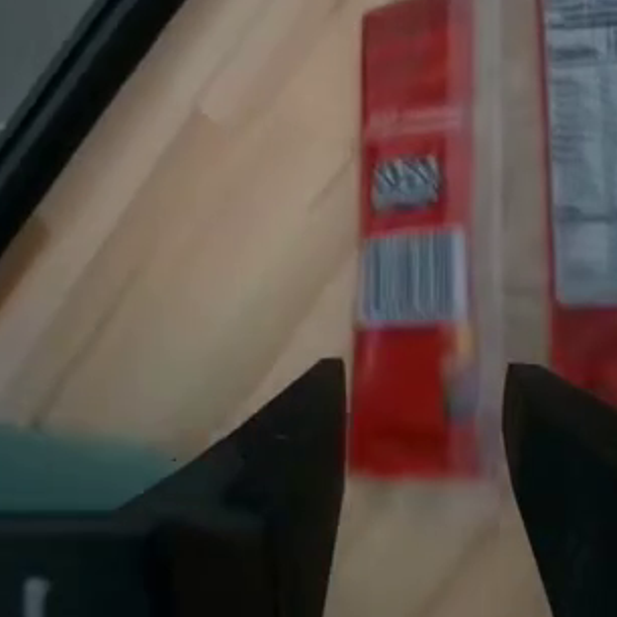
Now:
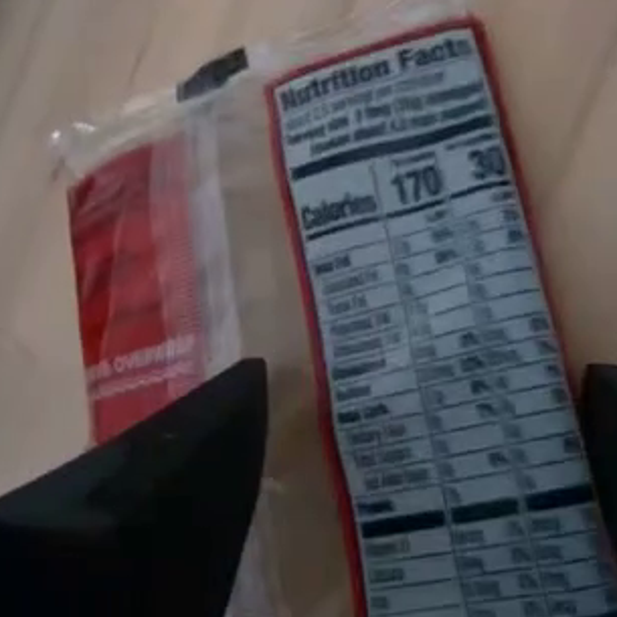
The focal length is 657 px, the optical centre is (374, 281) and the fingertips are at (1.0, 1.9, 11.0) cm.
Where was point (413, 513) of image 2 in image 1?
[590, 213]
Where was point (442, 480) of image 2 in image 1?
[608, 199]
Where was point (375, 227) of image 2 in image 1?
[594, 66]
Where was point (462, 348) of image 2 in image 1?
out of view
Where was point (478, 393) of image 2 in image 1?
out of view
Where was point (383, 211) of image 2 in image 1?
[601, 59]
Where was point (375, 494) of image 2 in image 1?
[568, 202]
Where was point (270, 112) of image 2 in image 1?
out of view
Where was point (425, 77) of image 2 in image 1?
out of view
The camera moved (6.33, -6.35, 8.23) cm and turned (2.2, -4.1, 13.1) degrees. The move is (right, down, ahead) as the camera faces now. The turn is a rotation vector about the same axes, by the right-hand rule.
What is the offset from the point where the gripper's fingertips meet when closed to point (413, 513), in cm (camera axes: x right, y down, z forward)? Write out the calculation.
Match in image 1: (590, 213)
Lens distortion: small
Without the rotation = (590, 213) rotated by (-2.2, 4.1, -13.1) degrees = (623, 183)
Disparity in y = 183 - 513 = -330 px
Pixels from centre = 183 - 281 = -98 px
Depth = (focal length * move down - pixels from centre * move ahead) / disparity = (657 * (-6.35) - (-98) * 8.23) / (-330) = (-4171.95 - (-806.54)) / (-330) = -3365.41 / (-330) = 10.2 cm
Right of the camera = (x - centre x) * depth / focal length = (413 - 374) * 10.2 / 657 = 0.6 cm
Down from the camera = (y - centre y) * depth / focal length = (513 - 281) * 10.2 / 657 = 3.6 cm
Offset = (right, down, depth) - fingertips = (0.6, 3.6, 10.2) - (1.0, 1.9, 11.0) = (-0.4, 1.7, -0.8) cm
Would closing now pinch that exact spot? maybe
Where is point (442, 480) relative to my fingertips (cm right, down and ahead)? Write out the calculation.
Match in image 1: (608, 199)
Lens distortion: small
Without the rotation = (608, 199) rotated by (-2.2, 4.1, -13.1) degrees = (638, 165)
Disparity in y = 165 - 480 = -315 px
Pixels from centre = 165 - 281 = -116 px
Depth = (focal length * move down - pixels from centre * move ahead) / disparity = (657 * (-6.35) - (-116) * 8.23) / (-315) = (-4171.95 - (-954.68)) / (-315) = -3217.27 / (-315) = 10.2 cm
Right of the camera = (x - centre x) * depth / focal length = (442 - 374) * 10.2 / 657 = 1.1 cm
Down from the camera = (y - centre y) * depth / focal length = (480 - 281) * 10.2 / 657 = 3.1 cm
Offset = (right, down, depth) - fingertips = (1.1, 3.1, 10.2) - (1.0, 1.9, 11.0) = (0.1, 1.2, -0.8) cm
Would closing now pinch that exact spot? yes
